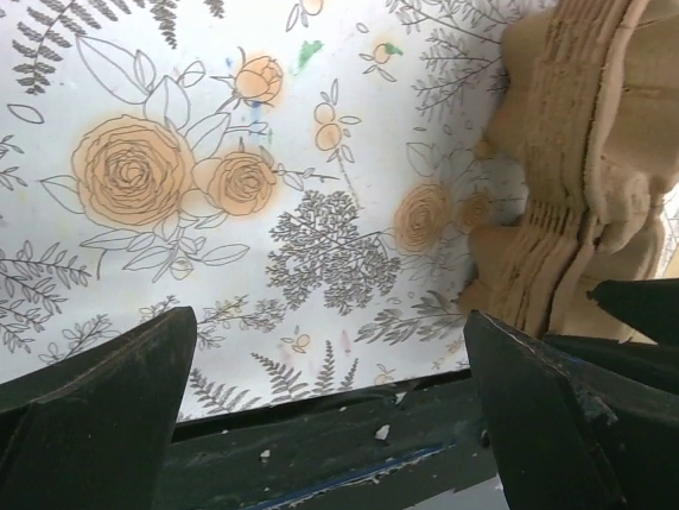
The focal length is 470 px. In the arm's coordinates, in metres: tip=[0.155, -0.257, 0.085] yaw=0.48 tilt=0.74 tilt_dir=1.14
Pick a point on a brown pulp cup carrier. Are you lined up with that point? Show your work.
Brown pulp cup carrier: at (614, 70)
Where the gripper would land if lowered vertically: (239, 252)
Gap right in the picture ≈ 0.120 m
Gap up in the picture ≈ 0.073 m
Picture right, in the arm's axes = (cos(yaw), sin(yaw)) = (cos(0.48), sin(0.48)) = (0.887, 0.462)
Picture up, in the arm's axes = (-sin(yaw), cos(yaw)) = (-0.462, 0.887)
Move = gap right × picture right + gap up × picture up = 0.120 × (0.887, 0.462) + 0.073 × (-0.462, 0.887) = (0.073, 0.120) m
New position = tip + move = (0.155, -0.257) + (0.073, 0.120) = (0.228, -0.137) m
Distance to move = √(0.073² + 0.120²) = 0.140 m
Lined up (within 0.02 m)? 0.140 ≥ 0.02, so no
